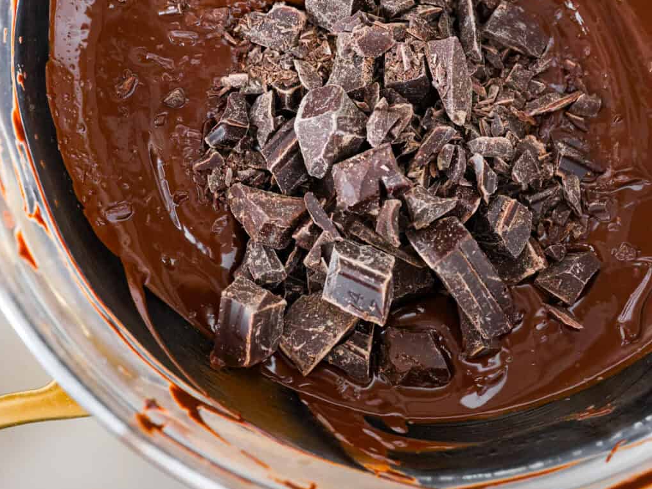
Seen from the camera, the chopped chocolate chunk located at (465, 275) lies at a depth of 27cm.
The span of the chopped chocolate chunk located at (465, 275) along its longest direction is 3cm.
